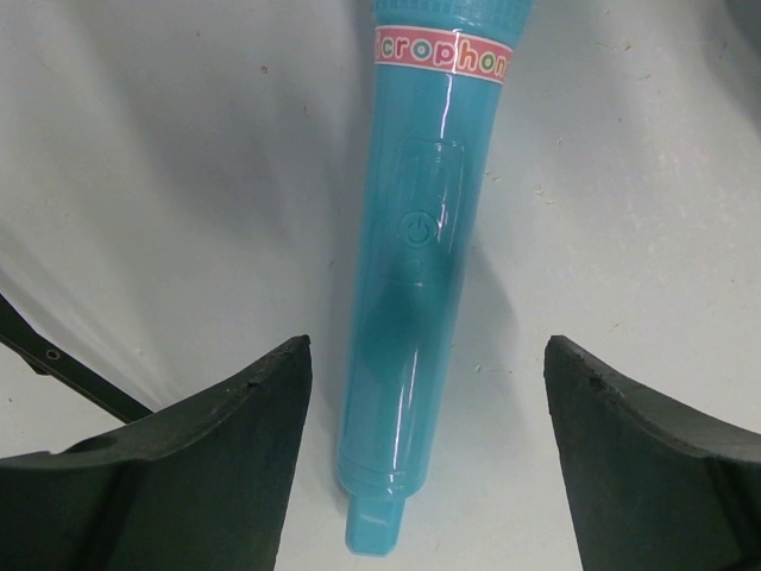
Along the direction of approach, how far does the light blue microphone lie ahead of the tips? Roughly 40 mm.
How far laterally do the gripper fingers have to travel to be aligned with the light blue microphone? About 5 mm to the right.
